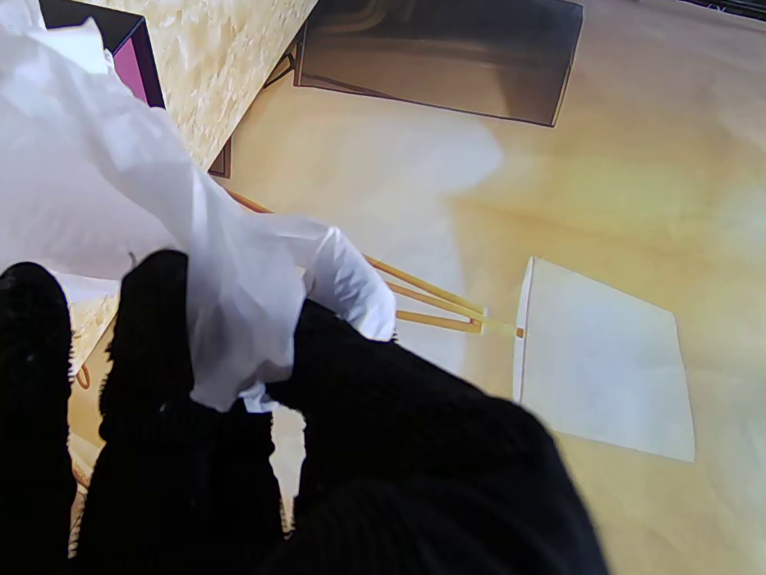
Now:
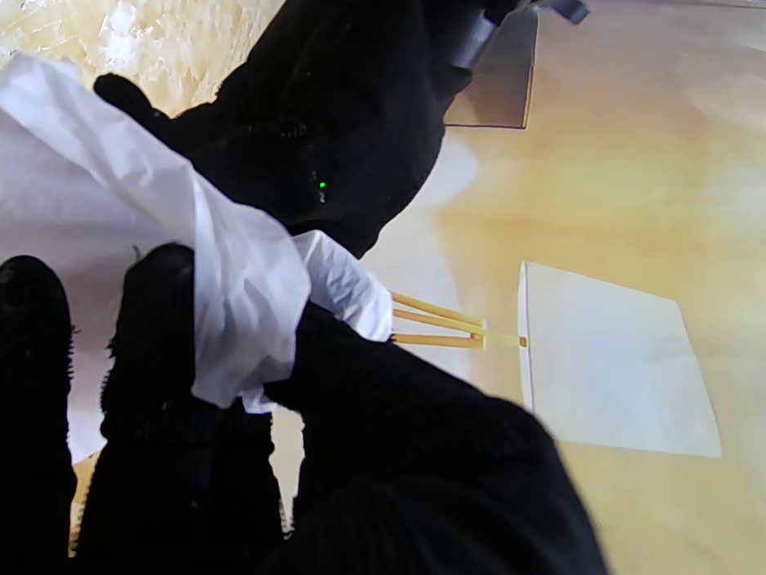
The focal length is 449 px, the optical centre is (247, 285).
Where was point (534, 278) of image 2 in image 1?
[539, 274]
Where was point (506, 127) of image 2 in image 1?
[534, 123]
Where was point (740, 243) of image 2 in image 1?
[745, 266]
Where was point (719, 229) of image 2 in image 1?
[727, 250]
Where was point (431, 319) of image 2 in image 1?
[433, 301]
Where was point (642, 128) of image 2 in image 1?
[668, 142]
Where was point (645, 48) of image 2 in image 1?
[684, 64]
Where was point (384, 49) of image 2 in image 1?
out of view
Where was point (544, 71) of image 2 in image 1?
[581, 73]
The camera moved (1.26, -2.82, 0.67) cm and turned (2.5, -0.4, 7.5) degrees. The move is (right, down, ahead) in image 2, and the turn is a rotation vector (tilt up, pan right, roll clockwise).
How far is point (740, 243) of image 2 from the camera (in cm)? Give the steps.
Match in image 1: (745, 266)
Lens distortion: too large to triangulate
Depth by eye ~ 50.5 cm
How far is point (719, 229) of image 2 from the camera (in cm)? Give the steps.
Match in image 1: (727, 250)
Lens distortion: too large to triangulate
Depth by eye ~ 51.4 cm
